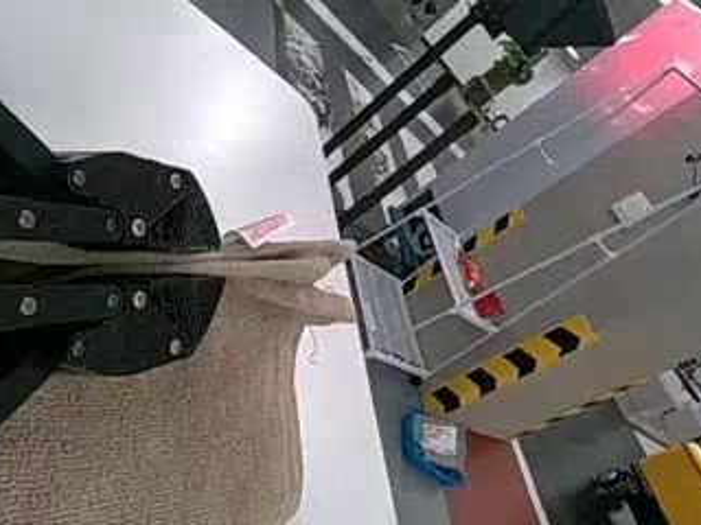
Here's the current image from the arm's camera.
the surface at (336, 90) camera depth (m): 3.740
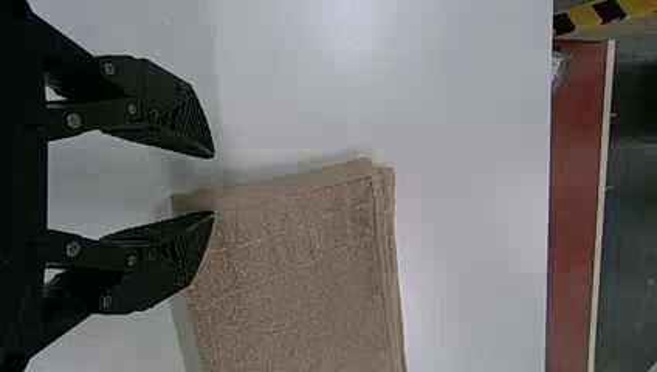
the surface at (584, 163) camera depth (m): 2.291
